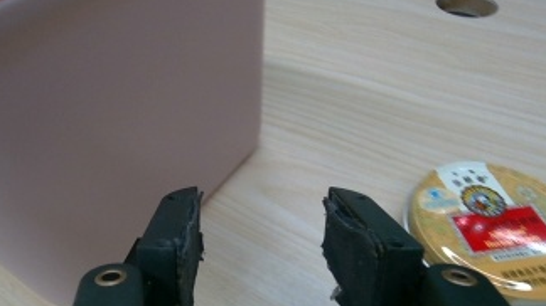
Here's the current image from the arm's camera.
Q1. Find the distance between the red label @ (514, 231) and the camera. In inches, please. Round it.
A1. 6 in, roughly.

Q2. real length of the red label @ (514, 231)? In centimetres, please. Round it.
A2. Roughly 4 cm at its longest.

